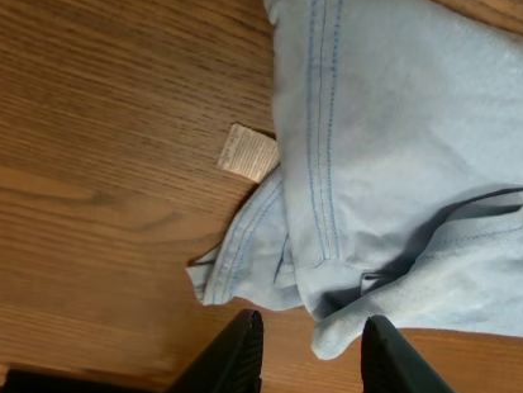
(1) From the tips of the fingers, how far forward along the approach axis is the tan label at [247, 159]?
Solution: 111 mm.
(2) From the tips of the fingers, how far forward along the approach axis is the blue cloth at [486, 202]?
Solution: 95 mm.
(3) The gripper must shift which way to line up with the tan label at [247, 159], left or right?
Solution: Left.
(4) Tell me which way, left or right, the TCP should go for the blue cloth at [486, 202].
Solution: Right.
